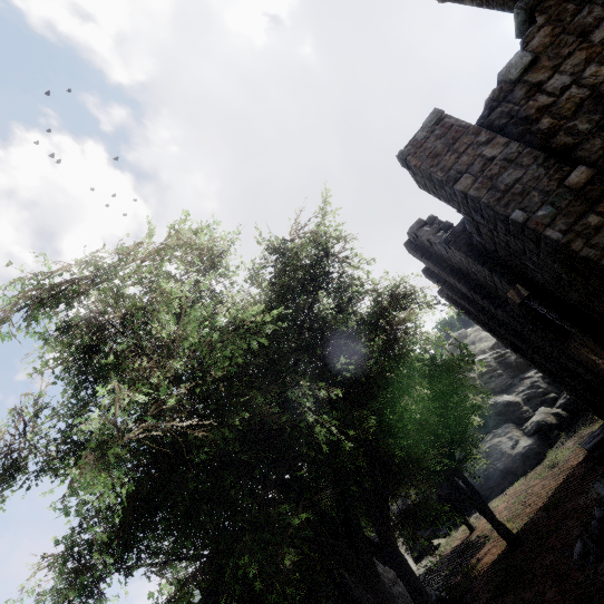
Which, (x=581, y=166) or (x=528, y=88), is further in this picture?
(x=528, y=88)

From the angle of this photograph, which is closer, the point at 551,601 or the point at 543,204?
the point at 543,204

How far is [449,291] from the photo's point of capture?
21.4 m

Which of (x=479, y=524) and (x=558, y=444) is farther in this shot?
(x=558, y=444)

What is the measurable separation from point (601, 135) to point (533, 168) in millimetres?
1248

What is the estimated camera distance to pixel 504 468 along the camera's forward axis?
27.5 metres

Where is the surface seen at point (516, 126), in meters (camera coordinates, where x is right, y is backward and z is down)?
(4.48, -7.77, -3.65)

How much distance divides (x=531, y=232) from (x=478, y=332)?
61.7 m

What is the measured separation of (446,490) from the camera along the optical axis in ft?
104

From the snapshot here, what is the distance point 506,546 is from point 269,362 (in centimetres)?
1602

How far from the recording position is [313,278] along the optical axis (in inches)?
316

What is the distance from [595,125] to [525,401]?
31.1 meters

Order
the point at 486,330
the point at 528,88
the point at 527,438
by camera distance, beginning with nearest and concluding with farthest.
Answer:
the point at 528,88 < the point at 486,330 < the point at 527,438

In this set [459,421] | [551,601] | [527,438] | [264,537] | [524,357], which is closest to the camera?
[264,537]

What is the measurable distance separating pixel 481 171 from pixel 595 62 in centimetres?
280

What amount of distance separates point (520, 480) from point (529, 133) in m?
25.1

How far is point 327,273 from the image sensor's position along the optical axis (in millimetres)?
8466

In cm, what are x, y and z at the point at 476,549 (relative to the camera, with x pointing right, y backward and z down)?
(942, -1891, 1345)

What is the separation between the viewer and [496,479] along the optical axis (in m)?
27.6

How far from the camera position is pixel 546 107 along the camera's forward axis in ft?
24.8

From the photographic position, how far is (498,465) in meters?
28.0

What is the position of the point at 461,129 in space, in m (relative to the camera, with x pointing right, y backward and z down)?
(3.50, -8.11, -3.75)

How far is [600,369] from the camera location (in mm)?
5200
